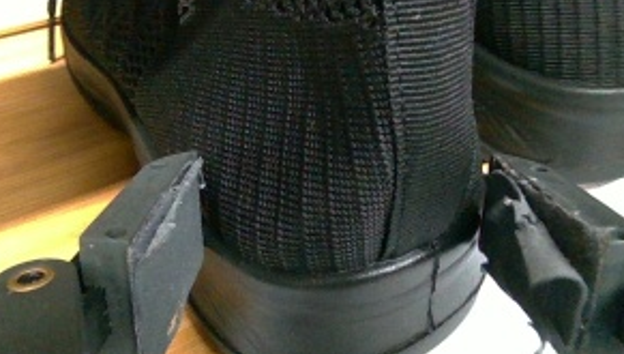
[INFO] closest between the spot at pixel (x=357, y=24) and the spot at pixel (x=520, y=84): the spot at pixel (x=357, y=24)
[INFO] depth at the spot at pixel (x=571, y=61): 14.0 centimetres
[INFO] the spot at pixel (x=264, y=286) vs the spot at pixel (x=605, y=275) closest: the spot at pixel (x=605, y=275)
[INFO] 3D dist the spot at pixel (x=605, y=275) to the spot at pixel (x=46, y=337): 7.5 centimetres
